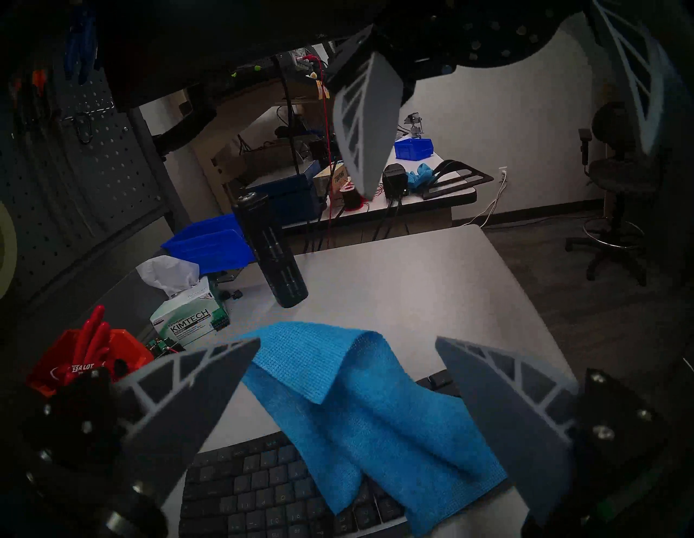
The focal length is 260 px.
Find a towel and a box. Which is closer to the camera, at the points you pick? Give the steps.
Towel: pixel (410, 447), depth ≈ 18.1 cm
Box: pixel (191, 314), depth ≈ 44.9 cm
Comparison: 18.1 < 44.9
Answer: towel
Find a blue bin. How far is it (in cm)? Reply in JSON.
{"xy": [213, 243], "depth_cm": 46.0}
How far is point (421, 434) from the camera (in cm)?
17.1
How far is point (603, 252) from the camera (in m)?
1.516
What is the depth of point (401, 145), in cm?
122.7
